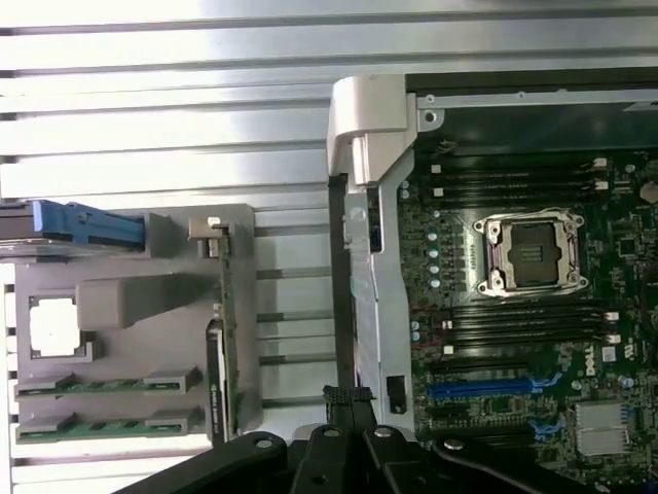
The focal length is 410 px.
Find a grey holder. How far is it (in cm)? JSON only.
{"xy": [135, 303], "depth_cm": 25.0}
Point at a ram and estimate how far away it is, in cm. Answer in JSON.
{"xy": [108, 384], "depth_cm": 35.5}
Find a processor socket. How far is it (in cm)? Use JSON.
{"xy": [534, 252], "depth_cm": 36.3}
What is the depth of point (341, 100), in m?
0.217
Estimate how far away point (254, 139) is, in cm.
38.0
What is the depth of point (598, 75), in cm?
21.6
